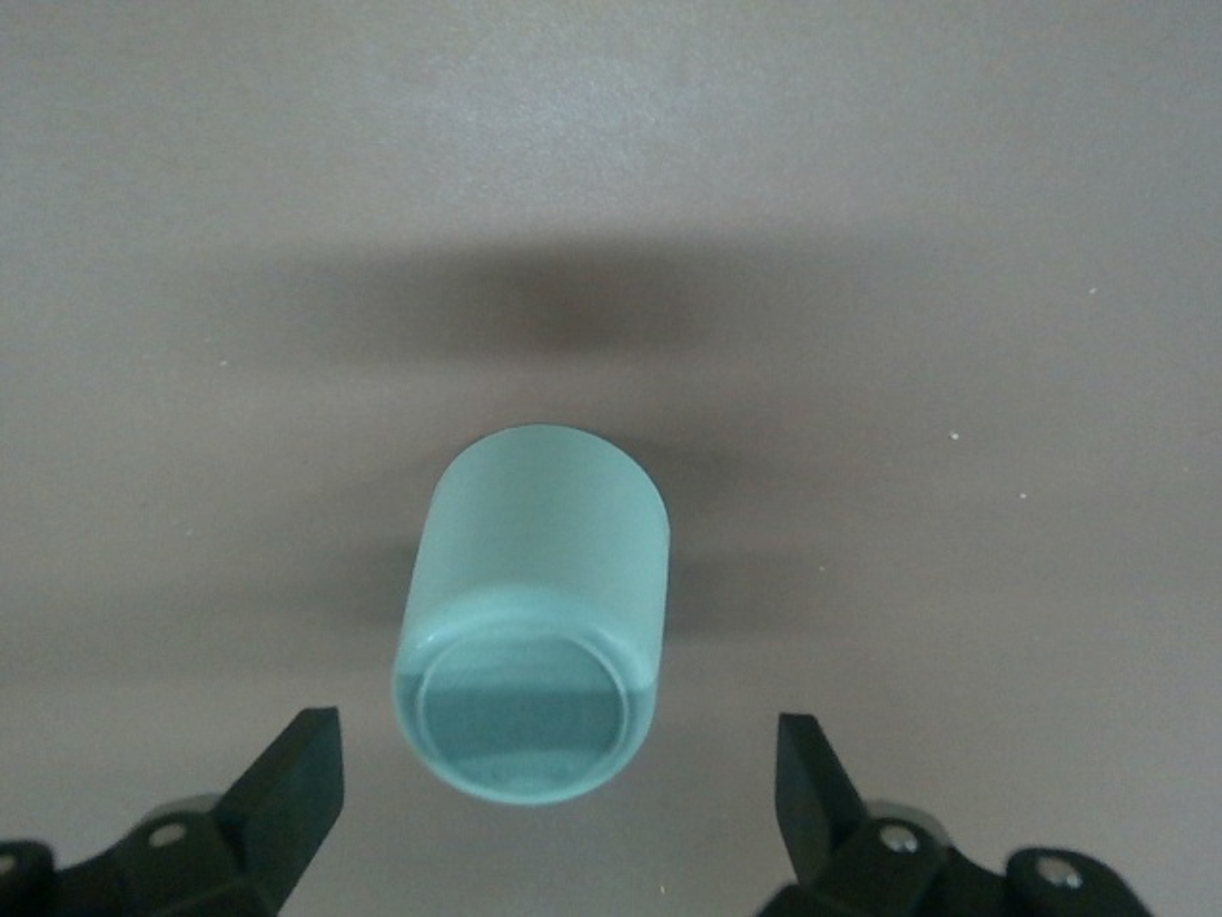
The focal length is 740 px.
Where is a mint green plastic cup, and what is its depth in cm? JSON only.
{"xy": [527, 660], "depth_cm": 14.9}
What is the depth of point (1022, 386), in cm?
21.8
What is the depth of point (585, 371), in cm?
21.3
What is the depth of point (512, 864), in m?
0.28
